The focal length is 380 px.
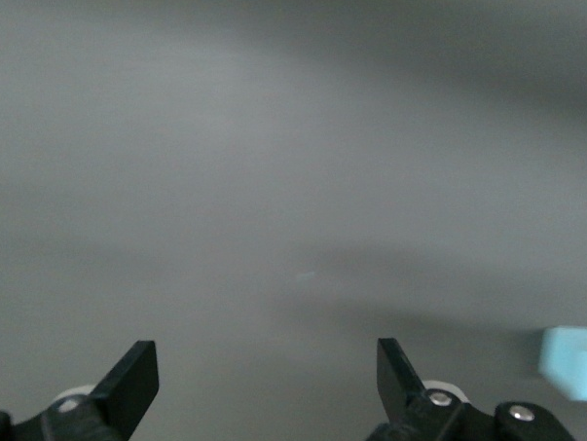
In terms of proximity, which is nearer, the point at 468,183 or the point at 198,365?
the point at 468,183

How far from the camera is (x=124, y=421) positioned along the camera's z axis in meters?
0.122

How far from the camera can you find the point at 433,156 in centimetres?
43.6

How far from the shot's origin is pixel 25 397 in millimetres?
521

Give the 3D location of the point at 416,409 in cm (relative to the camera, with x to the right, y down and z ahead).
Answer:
(3.4, 5.2, 10.3)

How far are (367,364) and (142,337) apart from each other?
0.969 ft

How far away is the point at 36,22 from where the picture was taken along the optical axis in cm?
44.4

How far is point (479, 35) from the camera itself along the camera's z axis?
0.413 metres

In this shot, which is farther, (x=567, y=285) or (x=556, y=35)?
(x=567, y=285)

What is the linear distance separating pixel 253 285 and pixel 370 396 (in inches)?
8.24

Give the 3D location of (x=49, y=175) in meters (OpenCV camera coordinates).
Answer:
(-0.308, -0.056, 0.470)

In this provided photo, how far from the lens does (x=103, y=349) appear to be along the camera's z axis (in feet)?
1.644

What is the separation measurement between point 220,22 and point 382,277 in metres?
0.354

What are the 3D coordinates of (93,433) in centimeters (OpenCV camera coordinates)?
(-4.6, 5.0, 8.7)

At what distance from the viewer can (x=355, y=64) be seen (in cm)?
42.7

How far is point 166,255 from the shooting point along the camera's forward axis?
0.475 m

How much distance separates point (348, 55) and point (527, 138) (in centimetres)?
22.4

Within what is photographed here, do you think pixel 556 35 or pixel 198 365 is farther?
pixel 198 365

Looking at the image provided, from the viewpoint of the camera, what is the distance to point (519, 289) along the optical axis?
1.483ft

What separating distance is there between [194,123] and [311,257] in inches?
8.45

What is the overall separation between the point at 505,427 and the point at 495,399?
46.7 cm
